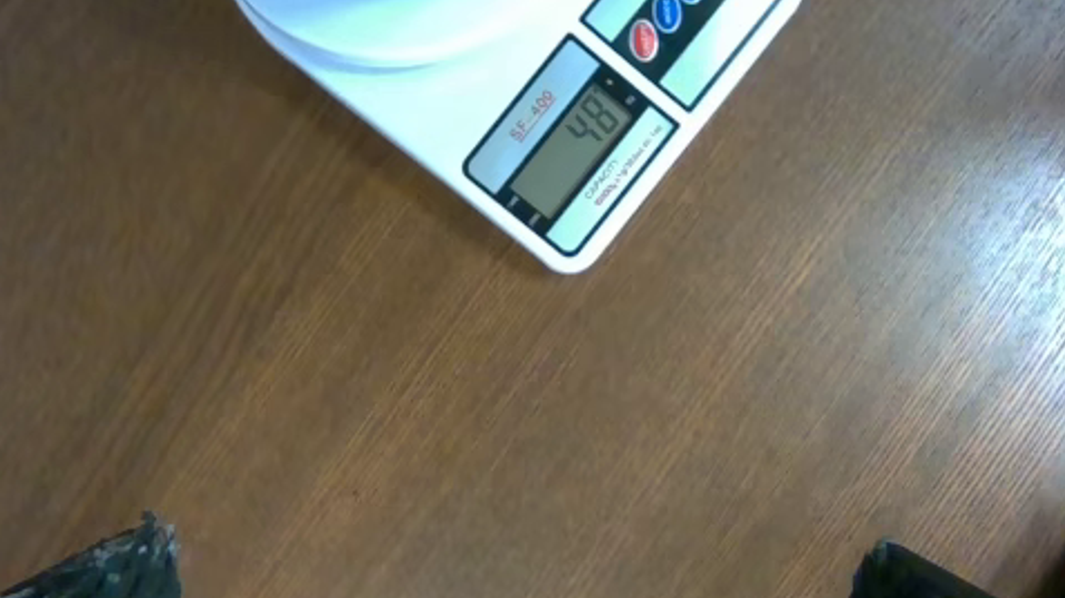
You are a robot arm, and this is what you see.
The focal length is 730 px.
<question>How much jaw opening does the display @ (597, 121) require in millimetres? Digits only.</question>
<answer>21</answer>
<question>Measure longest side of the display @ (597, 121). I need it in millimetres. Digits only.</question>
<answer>51</answer>
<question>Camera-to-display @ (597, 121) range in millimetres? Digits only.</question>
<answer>280</answer>
